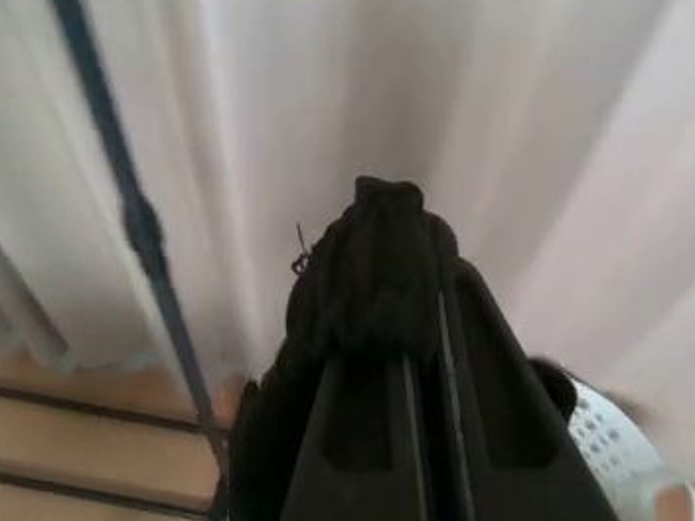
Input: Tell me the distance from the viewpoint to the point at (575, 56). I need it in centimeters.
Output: Around 57.6 centimeters
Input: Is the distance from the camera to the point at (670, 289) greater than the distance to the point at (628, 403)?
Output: No
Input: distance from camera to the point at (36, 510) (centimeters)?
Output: Around 120.5 centimeters
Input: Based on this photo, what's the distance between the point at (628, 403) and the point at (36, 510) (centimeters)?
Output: Around 110.8 centimeters
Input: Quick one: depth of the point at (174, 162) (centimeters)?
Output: Around 86.6 centimeters
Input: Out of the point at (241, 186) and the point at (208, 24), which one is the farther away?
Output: The point at (241, 186)
